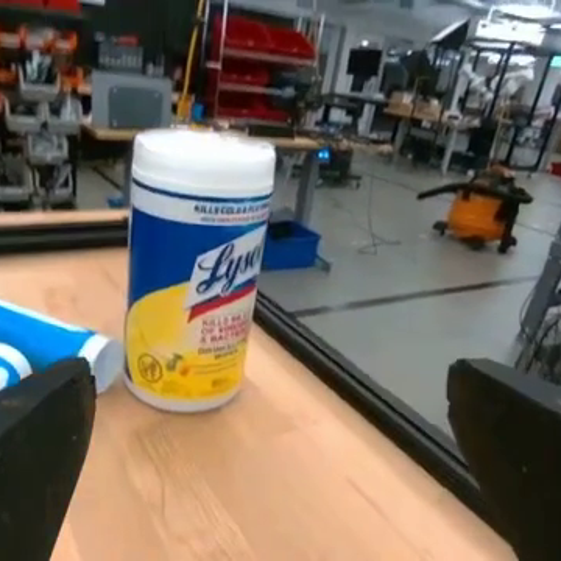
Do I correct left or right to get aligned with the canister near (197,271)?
left
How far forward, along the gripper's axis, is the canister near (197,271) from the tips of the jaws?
about 23.9 cm
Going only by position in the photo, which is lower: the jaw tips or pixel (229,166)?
the jaw tips
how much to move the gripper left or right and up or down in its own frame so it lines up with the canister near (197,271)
left by 2.9 cm, then down by 6.2 cm
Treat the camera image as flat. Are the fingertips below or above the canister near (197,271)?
below
